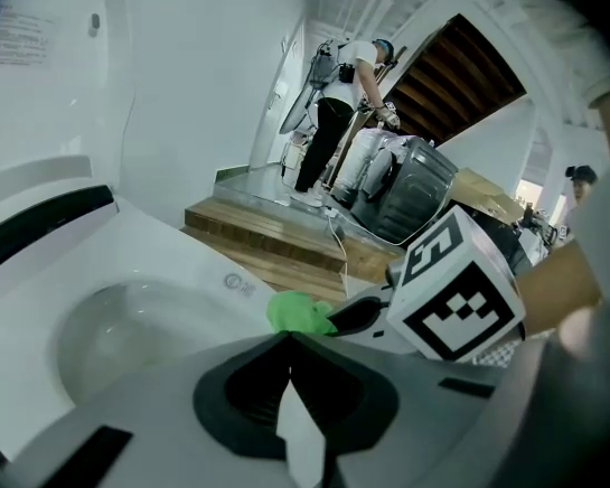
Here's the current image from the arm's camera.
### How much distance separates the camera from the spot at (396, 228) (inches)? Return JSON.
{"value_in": 53.1}

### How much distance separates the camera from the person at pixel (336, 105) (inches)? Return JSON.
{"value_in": 40.2}

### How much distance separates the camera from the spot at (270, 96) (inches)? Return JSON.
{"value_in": 59.4}

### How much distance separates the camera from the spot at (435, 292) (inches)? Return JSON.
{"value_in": 3.1}

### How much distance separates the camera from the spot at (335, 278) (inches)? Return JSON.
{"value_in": 39.6}

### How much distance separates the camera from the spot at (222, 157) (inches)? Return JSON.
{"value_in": 41.8}

